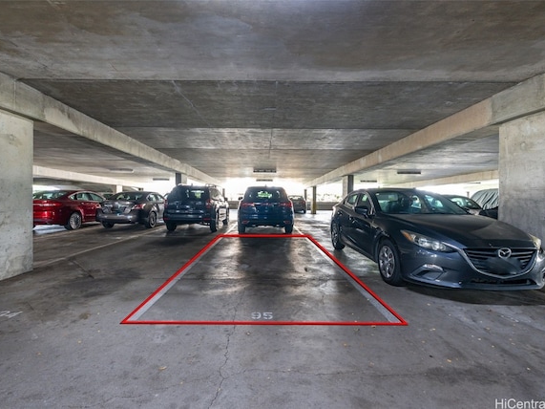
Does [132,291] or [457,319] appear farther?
[132,291]

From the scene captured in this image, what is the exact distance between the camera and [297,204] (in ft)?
82.9

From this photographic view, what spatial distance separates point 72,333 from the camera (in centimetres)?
302

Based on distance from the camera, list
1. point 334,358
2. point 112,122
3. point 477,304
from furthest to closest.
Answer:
point 112,122, point 477,304, point 334,358

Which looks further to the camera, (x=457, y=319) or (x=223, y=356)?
(x=457, y=319)

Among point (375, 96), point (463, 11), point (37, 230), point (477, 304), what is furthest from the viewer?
point (37, 230)

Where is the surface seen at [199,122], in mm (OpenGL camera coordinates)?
(-2113, 2339, -7990)

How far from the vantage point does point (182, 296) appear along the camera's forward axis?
415 centimetres

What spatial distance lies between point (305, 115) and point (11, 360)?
6842 millimetres

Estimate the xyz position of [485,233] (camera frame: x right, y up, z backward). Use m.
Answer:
(3.12, -0.43, -4.16)

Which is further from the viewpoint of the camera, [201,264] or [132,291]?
[201,264]

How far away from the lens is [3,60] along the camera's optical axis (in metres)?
4.29

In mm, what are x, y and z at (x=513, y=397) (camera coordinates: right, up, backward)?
(1840, -1467, -2167)

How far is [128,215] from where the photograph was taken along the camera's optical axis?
11381 millimetres

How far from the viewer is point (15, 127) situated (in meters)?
5.16

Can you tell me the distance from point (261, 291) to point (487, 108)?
19.4 feet

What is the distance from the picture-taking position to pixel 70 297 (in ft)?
13.4

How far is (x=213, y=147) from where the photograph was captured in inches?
458

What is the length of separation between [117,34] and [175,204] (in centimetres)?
697

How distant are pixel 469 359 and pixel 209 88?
5637 millimetres

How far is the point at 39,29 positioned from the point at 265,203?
6696mm

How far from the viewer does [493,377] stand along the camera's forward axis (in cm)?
238

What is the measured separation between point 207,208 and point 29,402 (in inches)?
324
